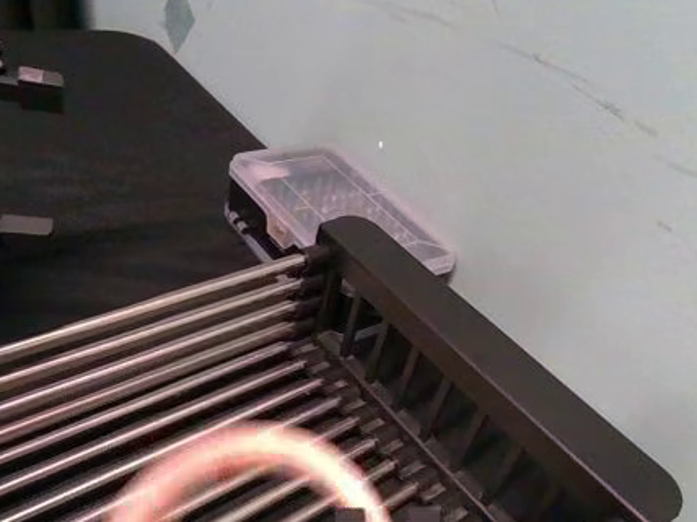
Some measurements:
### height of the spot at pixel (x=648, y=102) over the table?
It's 7.3 inches up.

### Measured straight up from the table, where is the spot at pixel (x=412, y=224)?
It's 1.9 inches up.

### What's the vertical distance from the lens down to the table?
It's 10.7 inches up.

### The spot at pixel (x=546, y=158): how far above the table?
Its height is 5.3 inches.

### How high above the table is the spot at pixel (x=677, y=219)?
It's 5.7 inches up.

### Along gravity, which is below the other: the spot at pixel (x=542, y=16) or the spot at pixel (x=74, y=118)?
The spot at pixel (x=74, y=118) is lower.

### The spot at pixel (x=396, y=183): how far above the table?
It's 2.3 inches up.

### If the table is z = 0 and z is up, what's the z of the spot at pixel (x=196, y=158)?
It's 0.0 inches up.

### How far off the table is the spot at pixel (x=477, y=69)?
Its height is 6.2 inches.

